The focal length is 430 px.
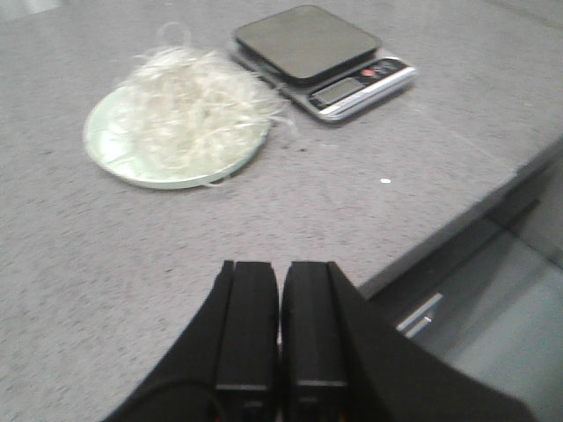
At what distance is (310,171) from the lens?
417 millimetres

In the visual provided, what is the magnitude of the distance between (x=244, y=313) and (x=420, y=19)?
0.64 meters

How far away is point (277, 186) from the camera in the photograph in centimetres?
40.4

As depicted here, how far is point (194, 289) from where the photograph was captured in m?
0.33

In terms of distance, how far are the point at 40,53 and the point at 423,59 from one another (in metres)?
0.51

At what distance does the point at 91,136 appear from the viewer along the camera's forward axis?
42.9cm

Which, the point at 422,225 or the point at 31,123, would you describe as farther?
the point at 31,123

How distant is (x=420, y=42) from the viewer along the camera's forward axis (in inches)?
23.08

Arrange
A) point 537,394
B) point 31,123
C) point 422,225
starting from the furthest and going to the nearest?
point 537,394 > point 31,123 > point 422,225

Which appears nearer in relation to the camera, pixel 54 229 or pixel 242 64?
pixel 54 229

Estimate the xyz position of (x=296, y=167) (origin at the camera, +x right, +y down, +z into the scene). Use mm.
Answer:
(14, -24, 422)

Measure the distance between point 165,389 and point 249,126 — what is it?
354 millimetres

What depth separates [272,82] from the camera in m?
0.49

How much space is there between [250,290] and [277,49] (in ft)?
1.46

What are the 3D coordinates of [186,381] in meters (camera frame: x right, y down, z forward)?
(-0.015, 0.031, 0.070)

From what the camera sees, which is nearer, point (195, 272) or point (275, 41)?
point (195, 272)

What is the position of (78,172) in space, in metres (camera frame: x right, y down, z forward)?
(-0.197, -0.018, 0.421)

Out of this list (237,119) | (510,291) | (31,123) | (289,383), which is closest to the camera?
(289,383)

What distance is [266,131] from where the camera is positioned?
46.0 cm

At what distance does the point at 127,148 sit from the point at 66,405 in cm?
22.4

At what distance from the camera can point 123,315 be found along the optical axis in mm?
318

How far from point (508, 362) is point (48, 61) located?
4.131 ft

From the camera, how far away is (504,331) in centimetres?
122.8
